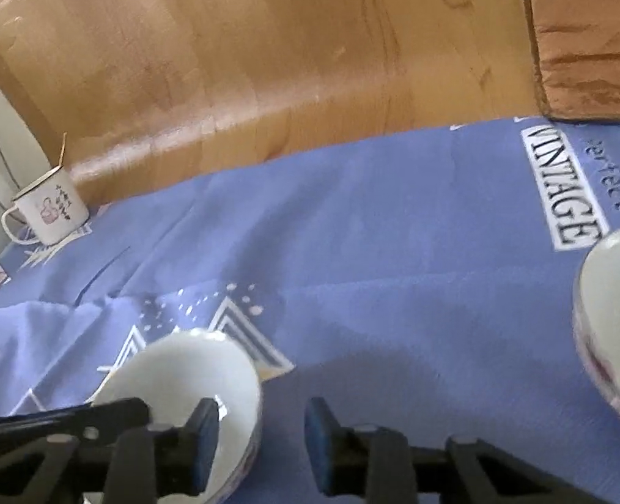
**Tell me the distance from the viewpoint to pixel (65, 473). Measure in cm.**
Approx. 6.5 cm

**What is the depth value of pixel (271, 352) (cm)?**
Approx. 23.2 cm

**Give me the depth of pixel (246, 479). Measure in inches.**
Approx. 6.7 in

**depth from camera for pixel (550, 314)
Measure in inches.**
Approx. 7.4 in

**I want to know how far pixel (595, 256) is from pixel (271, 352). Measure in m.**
Approx. 0.162 m

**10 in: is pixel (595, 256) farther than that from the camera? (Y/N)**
N

